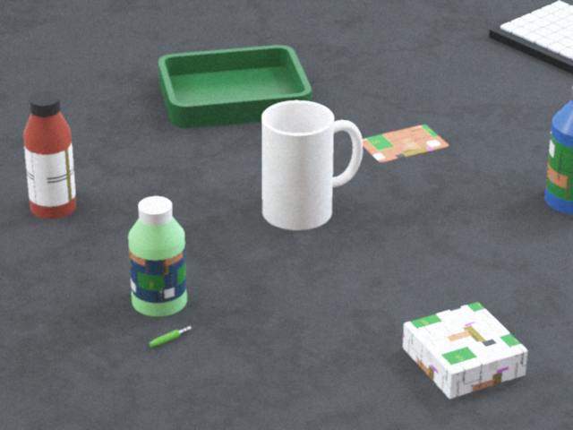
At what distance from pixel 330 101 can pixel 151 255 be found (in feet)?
1.529

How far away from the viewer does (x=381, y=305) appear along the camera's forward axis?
1568 mm

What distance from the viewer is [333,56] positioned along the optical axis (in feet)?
6.605

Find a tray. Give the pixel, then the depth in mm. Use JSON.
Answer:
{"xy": [230, 84], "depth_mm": 1944}

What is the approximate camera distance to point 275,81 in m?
1.952

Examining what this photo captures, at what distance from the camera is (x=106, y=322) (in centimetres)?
154.3

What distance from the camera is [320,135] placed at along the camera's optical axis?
1.632 m

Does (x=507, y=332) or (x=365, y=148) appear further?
(x=365, y=148)

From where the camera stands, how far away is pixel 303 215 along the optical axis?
1672 mm

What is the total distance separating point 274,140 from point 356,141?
0.100 metres

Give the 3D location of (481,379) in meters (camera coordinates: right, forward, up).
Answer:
(0.170, 1.453, -0.144)

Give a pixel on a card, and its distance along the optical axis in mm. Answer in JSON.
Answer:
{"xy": [403, 143], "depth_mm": 1830}

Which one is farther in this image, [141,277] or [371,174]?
[371,174]

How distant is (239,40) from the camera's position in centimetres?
205.0

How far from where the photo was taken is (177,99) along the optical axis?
1911mm

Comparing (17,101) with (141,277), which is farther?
(17,101)

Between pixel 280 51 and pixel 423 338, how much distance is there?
23.48 inches

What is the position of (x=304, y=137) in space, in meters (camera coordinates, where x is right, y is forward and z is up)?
(0.018, 1.625, 0.076)

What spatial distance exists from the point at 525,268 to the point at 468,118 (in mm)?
306
